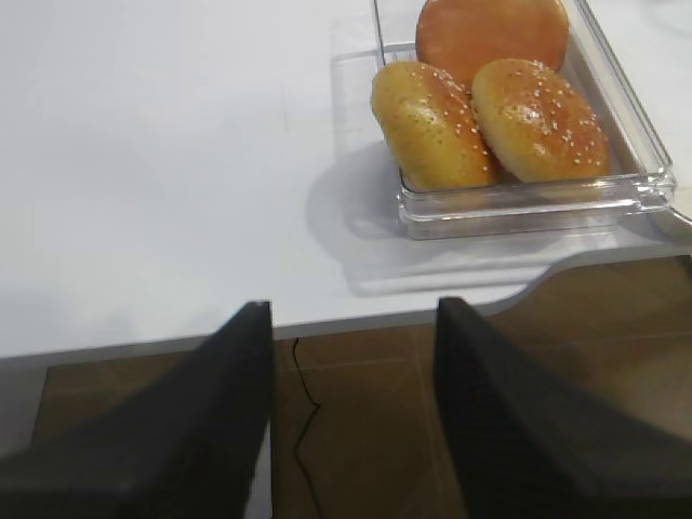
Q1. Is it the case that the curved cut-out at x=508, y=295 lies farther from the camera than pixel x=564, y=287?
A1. no

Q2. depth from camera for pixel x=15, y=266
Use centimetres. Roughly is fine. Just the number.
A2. 32

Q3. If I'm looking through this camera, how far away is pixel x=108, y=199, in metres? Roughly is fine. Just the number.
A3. 0.34

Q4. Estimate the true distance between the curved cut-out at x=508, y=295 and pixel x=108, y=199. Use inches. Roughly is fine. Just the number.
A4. 10

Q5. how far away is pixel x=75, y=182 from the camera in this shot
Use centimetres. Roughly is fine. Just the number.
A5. 35

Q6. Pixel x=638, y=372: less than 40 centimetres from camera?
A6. no

